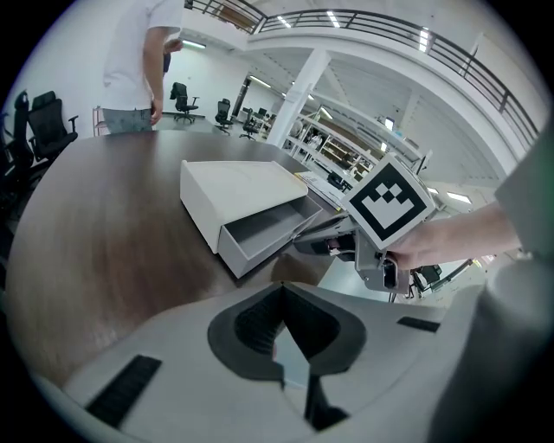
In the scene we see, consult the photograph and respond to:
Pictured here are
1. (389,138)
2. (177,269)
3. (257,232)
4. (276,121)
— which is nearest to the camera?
(177,269)

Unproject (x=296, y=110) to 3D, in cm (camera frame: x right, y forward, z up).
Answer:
(29.3, 183.7, 182.6)

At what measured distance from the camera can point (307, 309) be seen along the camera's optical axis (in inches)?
2.91

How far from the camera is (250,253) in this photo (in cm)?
20.9

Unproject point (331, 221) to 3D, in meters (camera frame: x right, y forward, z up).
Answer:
(0.084, 0.202, -0.007)

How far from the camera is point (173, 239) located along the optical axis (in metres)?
0.169

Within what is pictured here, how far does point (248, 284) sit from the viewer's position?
0.585ft

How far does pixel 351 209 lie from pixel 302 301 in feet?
0.305

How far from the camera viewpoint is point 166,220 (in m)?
0.183

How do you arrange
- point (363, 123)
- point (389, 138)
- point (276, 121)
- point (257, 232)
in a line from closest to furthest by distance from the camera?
point (257, 232) < point (389, 138) < point (363, 123) < point (276, 121)

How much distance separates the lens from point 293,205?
0.364 m

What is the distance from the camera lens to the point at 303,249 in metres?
0.205

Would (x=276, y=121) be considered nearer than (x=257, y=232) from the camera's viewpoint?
No

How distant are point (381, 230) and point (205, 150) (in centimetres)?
54.7

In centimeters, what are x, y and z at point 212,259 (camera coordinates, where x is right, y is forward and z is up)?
(-10.1, 18.0, -6.3)

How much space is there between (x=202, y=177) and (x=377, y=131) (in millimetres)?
2414

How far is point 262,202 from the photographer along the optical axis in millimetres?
206

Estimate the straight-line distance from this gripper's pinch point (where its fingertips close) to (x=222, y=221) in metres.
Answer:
0.098

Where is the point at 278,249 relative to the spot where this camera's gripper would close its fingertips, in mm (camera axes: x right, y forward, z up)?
(-10, 139, -9)

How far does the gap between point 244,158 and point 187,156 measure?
222mm

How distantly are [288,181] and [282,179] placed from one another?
0.018 metres

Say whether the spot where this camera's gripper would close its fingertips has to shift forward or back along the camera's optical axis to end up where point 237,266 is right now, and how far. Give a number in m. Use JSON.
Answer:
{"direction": "forward", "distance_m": 0.048}

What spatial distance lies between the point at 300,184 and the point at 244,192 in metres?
0.170

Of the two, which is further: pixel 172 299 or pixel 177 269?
pixel 177 269

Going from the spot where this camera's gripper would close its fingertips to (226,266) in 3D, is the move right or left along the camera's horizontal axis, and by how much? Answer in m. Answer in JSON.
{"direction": "left", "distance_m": 0.088}

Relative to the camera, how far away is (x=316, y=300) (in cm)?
7.3
